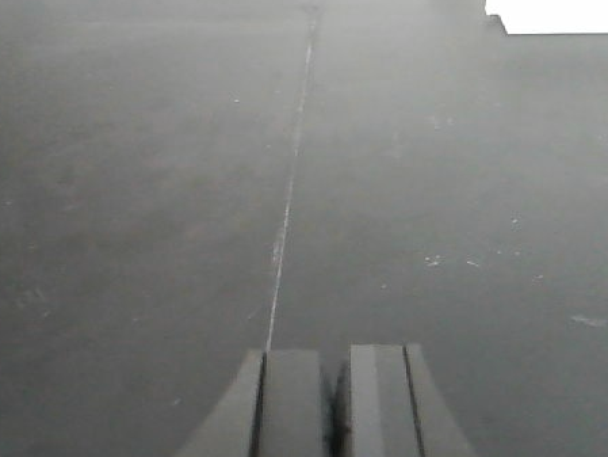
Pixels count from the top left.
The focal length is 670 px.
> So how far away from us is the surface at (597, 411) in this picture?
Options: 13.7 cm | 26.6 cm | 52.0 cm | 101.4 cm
26.6 cm
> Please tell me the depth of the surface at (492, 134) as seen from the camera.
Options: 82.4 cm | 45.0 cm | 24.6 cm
45.0 cm
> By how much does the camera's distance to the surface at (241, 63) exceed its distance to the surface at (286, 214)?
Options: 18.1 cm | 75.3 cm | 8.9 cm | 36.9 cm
18.1 cm
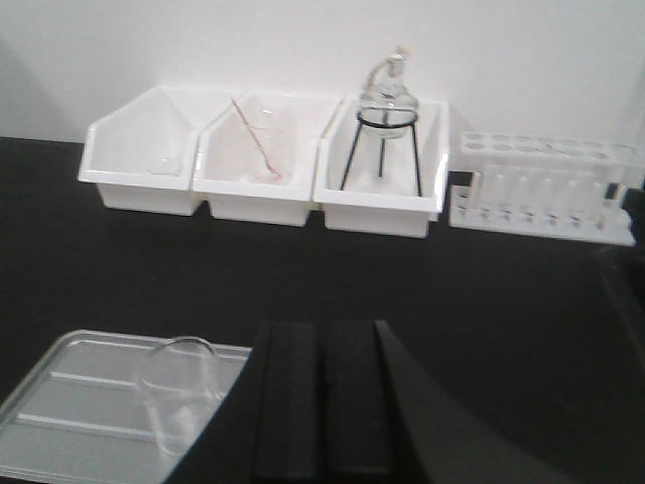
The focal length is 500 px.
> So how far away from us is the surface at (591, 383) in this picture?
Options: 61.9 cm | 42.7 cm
42.7 cm
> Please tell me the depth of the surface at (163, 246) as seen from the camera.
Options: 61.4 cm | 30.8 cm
61.4 cm
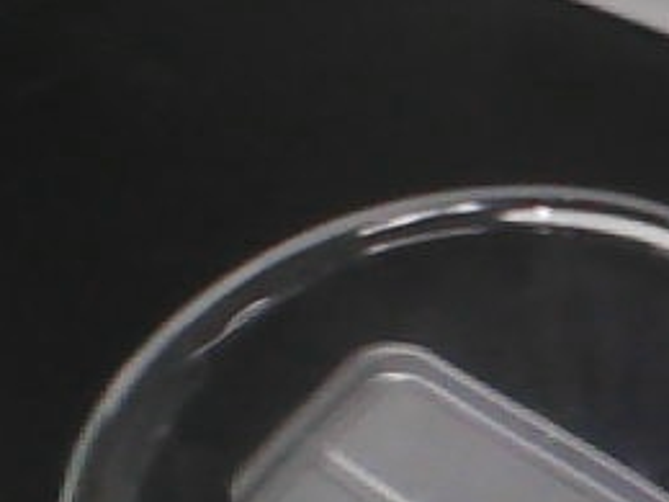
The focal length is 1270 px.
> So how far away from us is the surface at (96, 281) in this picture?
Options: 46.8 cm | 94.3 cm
46.8 cm
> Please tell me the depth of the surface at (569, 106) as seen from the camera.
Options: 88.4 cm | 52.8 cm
52.8 cm
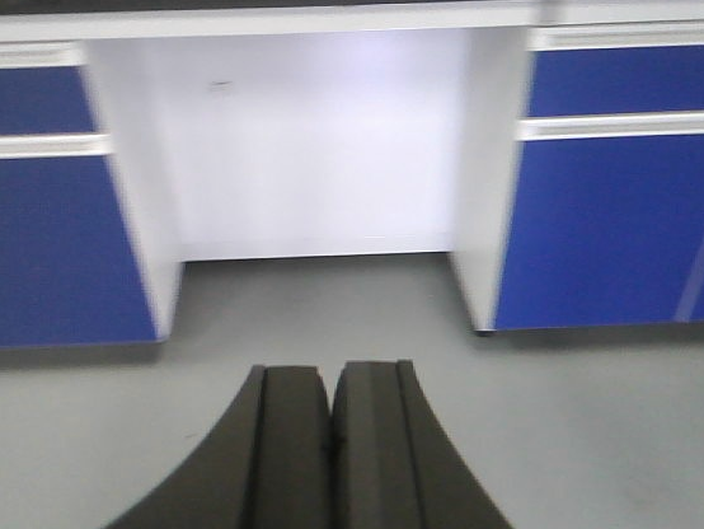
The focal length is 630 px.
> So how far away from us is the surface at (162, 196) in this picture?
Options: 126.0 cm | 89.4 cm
126.0 cm
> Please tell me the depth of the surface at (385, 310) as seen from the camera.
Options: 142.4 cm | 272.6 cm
142.4 cm
